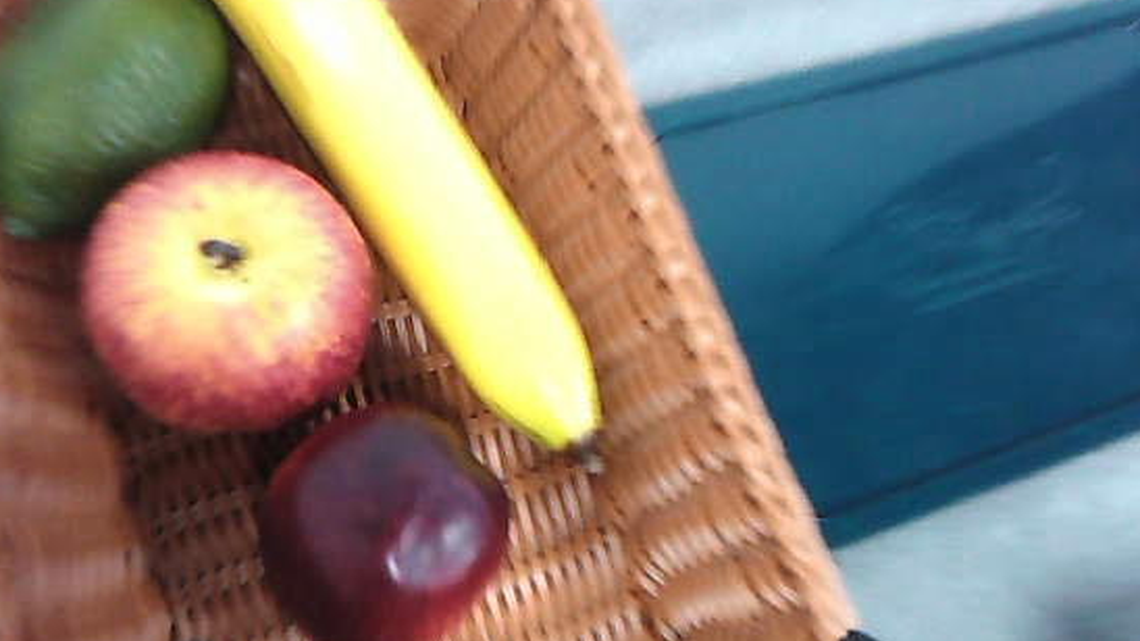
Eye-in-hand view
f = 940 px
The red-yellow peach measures 7cm across.
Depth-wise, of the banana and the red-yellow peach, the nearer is the red-yellow peach.
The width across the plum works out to 6cm.
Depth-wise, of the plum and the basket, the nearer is the plum.
